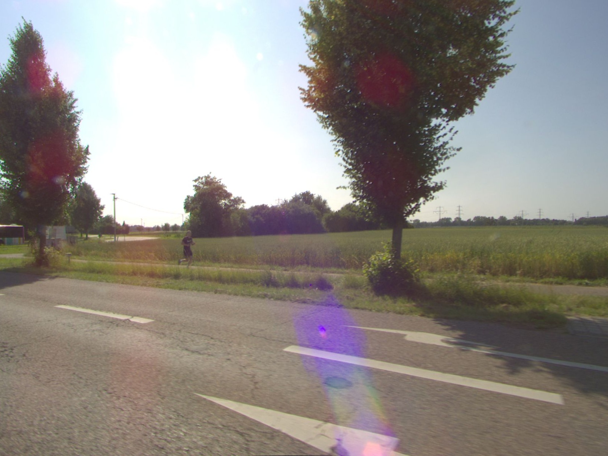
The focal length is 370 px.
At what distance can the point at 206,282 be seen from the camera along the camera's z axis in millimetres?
12987

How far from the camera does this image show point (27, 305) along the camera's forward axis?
26.0 feet

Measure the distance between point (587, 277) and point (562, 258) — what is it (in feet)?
3.10

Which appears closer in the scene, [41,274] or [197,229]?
[41,274]

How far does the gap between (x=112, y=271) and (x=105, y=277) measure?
2925mm

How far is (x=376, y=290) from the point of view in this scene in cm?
988

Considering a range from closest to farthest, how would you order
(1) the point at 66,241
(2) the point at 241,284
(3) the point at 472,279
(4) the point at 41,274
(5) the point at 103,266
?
(3) the point at 472,279
(2) the point at 241,284
(4) the point at 41,274
(5) the point at 103,266
(1) the point at 66,241

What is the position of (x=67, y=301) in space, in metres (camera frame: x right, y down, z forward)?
(-5.46, 1.64, 8.38)

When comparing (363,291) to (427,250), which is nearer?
(363,291)

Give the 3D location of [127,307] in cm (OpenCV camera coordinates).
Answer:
(-372, 162, 772)

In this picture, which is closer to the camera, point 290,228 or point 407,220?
point 407,220

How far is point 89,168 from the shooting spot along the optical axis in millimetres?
21046

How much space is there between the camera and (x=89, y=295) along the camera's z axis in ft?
30.4

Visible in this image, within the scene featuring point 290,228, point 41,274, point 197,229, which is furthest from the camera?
point 290,228

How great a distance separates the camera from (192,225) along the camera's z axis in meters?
54.9

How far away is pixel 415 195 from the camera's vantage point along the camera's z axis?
32.2 feet

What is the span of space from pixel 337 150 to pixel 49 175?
17601 mm

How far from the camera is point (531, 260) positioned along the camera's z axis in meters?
13.4

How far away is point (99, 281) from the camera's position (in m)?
12.5

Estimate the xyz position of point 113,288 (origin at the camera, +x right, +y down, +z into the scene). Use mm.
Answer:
(-5592, 1701, 10697)

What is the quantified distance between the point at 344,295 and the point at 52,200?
17448 mm

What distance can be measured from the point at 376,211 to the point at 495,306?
348 cm

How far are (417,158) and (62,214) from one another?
61.9 feet
